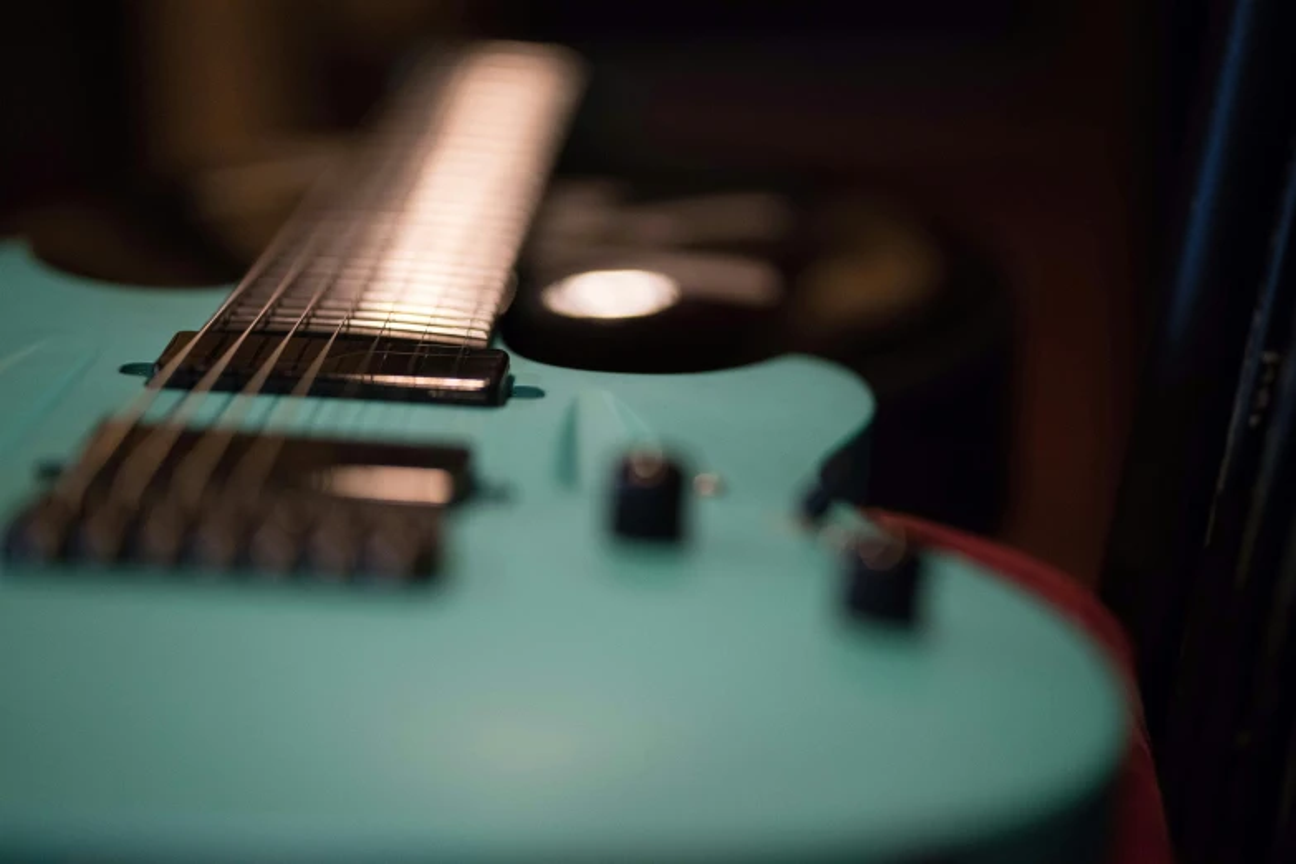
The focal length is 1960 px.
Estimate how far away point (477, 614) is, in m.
0.411
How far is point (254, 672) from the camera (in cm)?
39.2
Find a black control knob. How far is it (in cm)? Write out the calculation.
Location: (884, 580)
Opposite edges: (876, 535), (892, 624)
Size in the image = √((892 − 876)² + (624 − 535)²) = 90 px
Physical size ≈ 1.9 cm
Distance from the camera = focal length × physical size ÷ size in the image = 1960 × 1.9 ÷ 90 = 41.4 cm
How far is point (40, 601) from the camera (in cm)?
41.2
